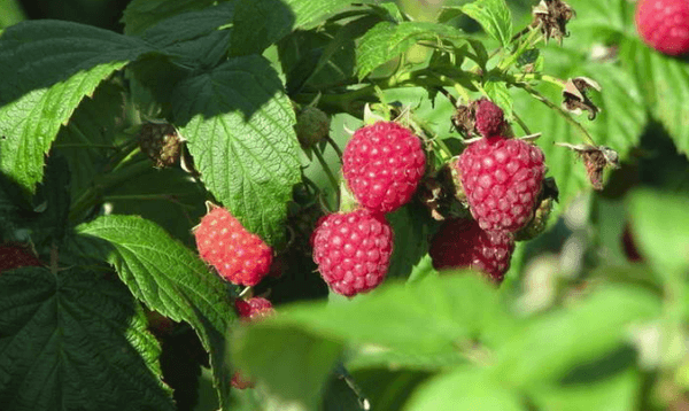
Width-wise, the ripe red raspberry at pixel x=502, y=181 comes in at 2.0 cm.
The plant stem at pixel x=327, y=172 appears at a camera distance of 50.0 cm.
